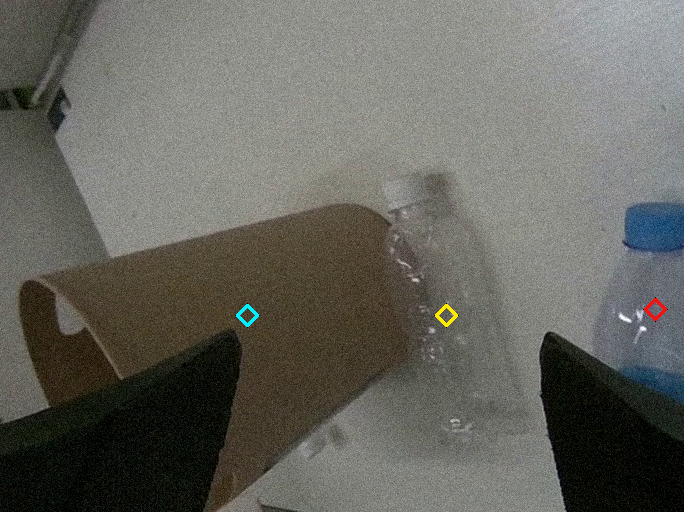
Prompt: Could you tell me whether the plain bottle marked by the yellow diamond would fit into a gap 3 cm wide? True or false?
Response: false

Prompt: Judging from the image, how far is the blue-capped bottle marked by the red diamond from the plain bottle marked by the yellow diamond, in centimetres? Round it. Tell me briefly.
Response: Just about 17 cm.

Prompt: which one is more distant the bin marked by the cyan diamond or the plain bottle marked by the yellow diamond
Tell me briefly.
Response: Looks like the plain bottle.

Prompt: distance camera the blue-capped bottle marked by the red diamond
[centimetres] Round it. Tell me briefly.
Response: Close to 34 cm.

